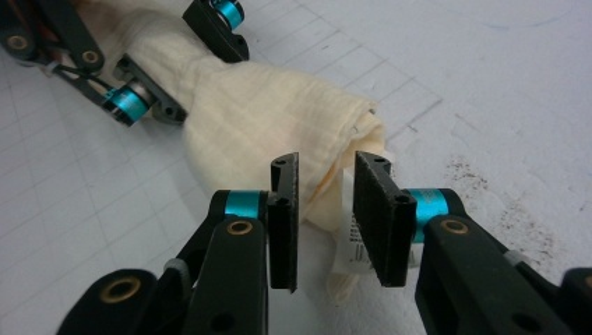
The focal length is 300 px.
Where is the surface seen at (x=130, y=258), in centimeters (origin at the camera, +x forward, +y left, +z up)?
(12.9, 7.0, -3.9)

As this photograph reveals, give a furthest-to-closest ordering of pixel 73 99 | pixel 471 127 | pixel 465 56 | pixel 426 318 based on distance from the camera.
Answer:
pixel 73 99, pixel 465 56, pixel 471 127, pixel 426 318

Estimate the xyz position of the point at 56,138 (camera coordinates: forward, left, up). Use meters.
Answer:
(0.172, 0.137, 0.016)

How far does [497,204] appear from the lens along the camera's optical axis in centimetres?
11.9

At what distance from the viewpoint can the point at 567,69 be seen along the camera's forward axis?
0.488ft

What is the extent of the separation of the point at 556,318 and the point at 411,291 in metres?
0.067

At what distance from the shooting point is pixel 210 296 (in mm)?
48

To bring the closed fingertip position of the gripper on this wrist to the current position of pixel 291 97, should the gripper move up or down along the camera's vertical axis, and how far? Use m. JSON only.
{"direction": "up", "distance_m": 0.038}

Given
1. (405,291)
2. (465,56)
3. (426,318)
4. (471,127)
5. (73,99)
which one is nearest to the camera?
(426,318)

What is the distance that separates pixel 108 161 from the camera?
0.159 metres

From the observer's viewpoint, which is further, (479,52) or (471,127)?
(479,52)

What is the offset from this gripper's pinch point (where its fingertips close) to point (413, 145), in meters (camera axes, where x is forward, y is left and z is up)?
(0.026, -0.045, 0.016)

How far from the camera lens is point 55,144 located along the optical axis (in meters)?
0.170

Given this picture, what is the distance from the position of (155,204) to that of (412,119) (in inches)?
5.04

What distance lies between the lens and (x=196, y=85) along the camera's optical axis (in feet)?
0.447

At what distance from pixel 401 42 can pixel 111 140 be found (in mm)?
172

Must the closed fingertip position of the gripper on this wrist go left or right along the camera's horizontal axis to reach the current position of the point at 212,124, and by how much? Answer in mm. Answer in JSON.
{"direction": "left", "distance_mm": 45}

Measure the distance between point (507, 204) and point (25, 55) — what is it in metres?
0.200

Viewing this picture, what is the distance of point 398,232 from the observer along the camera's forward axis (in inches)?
2.83

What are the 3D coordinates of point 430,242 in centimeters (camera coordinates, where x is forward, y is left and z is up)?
(6.5, -2.9, -1.6)

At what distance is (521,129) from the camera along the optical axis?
135 mm

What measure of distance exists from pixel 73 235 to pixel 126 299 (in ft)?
0.380

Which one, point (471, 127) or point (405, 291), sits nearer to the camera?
point (405, 291)

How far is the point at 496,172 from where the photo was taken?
0.414 feet

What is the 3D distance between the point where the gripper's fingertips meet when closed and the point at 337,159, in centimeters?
1.1

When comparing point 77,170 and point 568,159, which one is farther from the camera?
point 77,170

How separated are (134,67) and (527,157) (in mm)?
183
